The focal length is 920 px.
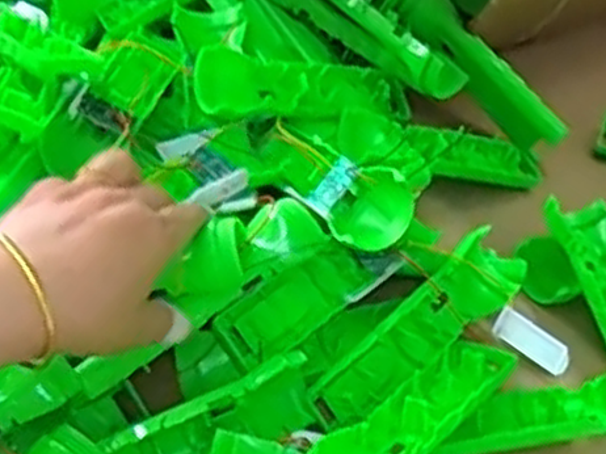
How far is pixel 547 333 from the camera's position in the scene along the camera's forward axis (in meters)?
0.601

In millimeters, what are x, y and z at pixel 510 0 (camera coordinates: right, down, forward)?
(159, -173, 700)

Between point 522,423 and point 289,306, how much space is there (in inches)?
6.09

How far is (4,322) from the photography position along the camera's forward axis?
1.276 ft

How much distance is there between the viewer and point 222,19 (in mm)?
685

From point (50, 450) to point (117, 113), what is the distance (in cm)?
21.8

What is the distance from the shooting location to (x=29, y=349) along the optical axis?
399mm

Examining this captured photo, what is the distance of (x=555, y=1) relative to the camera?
0.737 metres

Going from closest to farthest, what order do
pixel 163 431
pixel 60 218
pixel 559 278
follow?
pixel 60 218, pixel 163 431, pixel 559 278

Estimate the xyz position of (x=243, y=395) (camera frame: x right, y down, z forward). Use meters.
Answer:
(-0.032, 0.092, 0.500)

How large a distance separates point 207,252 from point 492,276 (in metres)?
0.188

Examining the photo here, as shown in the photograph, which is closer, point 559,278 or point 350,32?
point 559,278

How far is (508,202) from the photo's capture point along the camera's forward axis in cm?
71.4

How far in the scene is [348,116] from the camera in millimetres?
661

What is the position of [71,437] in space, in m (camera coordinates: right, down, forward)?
(-0.121, 0.110, 0.482)

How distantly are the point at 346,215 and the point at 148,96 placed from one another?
16.8 cm

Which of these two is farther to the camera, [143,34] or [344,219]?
[143,34]

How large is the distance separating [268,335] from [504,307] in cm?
15.6

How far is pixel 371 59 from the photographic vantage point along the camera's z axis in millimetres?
722

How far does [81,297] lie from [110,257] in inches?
1.07

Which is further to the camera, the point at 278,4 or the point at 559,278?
the point at 278,4

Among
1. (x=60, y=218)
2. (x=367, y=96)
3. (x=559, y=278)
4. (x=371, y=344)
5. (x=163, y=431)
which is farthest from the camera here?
(x=367, y=96)

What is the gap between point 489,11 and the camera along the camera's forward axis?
70.3 centimetres
